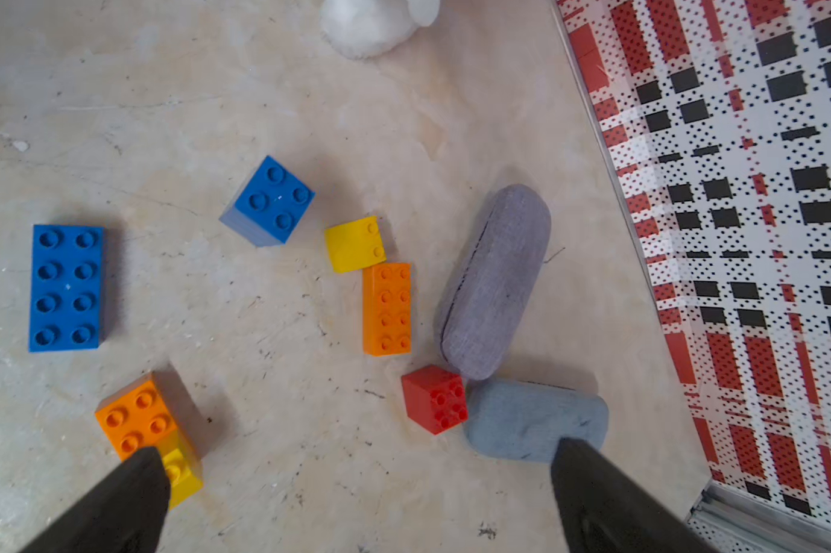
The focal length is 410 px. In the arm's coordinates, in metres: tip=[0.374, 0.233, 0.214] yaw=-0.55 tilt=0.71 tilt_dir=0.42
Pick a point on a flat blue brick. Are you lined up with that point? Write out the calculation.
Flat blue brick: at (66, 288)
Spot straight below the gripper: (228, 355)
Gap right in the image ≈ -0.090 m
Gap up in the image ≈ 0.040 m
Image right, in the arm's axes = (cos(yaw), sin(yaw)) = (cos(-0.55), sin(-0.55)) = (0.853, -0.523)
Image up, in the arm's axes = (-sin(yaw), cos(yaw)) = (0.523, 0.853)
Move = gap right × image right + gap up × image up = -0.090 × (0.853, -0.523) + 0.040 × (0.523, 0.853) = (-0.056, 0.081) m
Goal = tip + move = (0.374, 0.233) + (-0.056, 0.081) = (0.318, 0.314) m
Length of the move = √((-0.056)² + 0.081²) = 0.098 m
Lined up (within 0.02 m)? 0.098 ≥ 0.02, so no
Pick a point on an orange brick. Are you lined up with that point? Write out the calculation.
Orange brick: at (386, 308)
Spot straight below the gripper: (228, 355)
Gap right in the image ≈ 0.107 m
Gap up in the image ≈ 0.029 m
Image right, in the arm's axes = (cos(yaw), sin(yaw)) = (cos(-0.55), sin(-0.55)) = (0.853, -0.523)
Image up, in the arm's axes = (-sin(yaw), cos(yaw)) = (0.523, 0.853)
Move = gap right × image right + gap up × image up = 0.107 × (0.853, -0.523) + 0.029 × (0.523, 0.853) = (0.106, -0.031) m
Goal = tip + move = (0.374, 0.233) + (0.106, -0.031) = (0.480, 0.202) m
Length of the move = √(0.106² + (-0.031)²) = 0.110 m
Lined up (within 0.02 m)? 0.110 ≥ 0.02, so no
